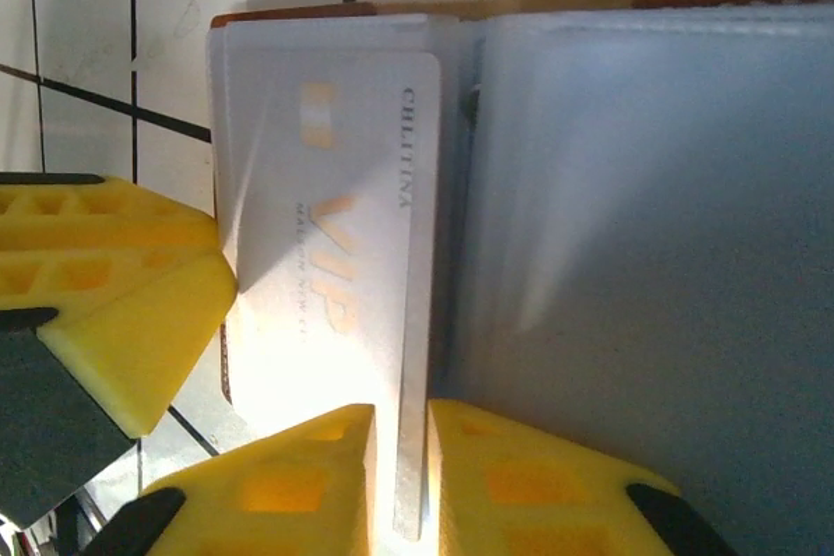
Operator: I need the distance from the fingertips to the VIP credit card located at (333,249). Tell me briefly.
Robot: About 1.3 inches.
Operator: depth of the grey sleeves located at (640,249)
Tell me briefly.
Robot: Roughly 3.0 inches from the viewpoint.
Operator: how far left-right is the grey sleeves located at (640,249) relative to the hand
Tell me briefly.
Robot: Looks like 1.3 inches right.
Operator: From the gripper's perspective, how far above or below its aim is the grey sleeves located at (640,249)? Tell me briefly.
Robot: Approximately 1.4 inches up.
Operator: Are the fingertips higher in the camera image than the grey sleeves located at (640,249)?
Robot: No.
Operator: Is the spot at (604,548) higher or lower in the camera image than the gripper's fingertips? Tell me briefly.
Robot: The spot at (604,548) is lower in the camera image.
